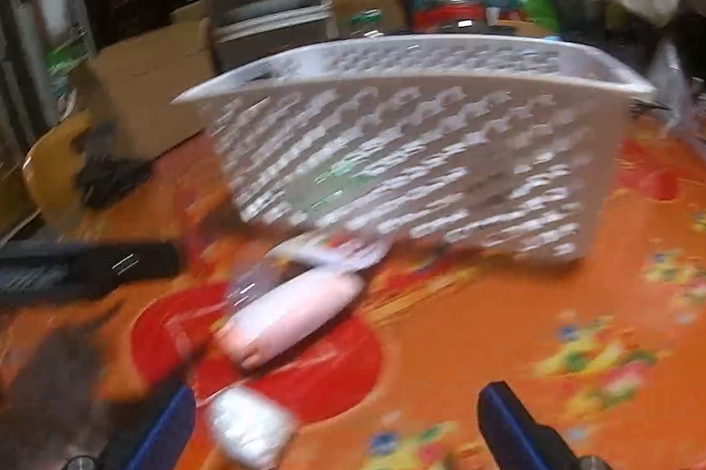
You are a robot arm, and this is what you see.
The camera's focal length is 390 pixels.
Compare the pale pink soft roll and the white perforated basket at x=486, y=141. Which is longer in real life?
1: the pale pink soft roll
2: the white perforated basket
2: the white perforated basket
Relative to the white perforated basket at x=486, y=141, where is the pale pink soft roll at x=293, y=310 along the camera's left/right, up/down and forward/back axes?
1: right: 99 mm, up: 87 mm and forward: 20 mm
2: left: 99 mm, up: 87 mm and forward: 20 mm
3: left: 99 mm, down: 87 mm and forward: 20 mm
4: right: 99 mm, down: 87 mm and forward: 20 mm
3: left: 99 mm, down: 87 mm and forward: 20 mm
